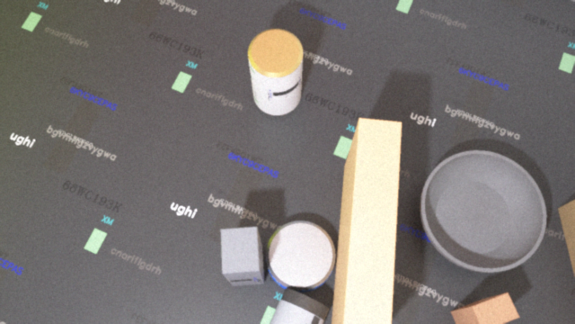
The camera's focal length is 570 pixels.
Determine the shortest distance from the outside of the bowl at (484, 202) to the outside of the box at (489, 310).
27 millimetres
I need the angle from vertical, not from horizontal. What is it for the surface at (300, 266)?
90°
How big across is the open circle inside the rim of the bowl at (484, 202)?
144 millimetres
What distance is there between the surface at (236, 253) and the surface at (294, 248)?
110 millimetres
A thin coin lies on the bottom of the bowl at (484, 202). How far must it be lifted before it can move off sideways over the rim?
41 millimetres
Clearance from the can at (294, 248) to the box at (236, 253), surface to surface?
5 millimetres
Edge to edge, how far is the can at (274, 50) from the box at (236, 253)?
180 millimetres
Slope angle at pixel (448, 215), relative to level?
0°
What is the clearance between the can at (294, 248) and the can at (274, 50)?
155 millimetres
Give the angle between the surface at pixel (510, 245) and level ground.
43°
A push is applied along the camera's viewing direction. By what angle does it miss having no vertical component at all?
72°
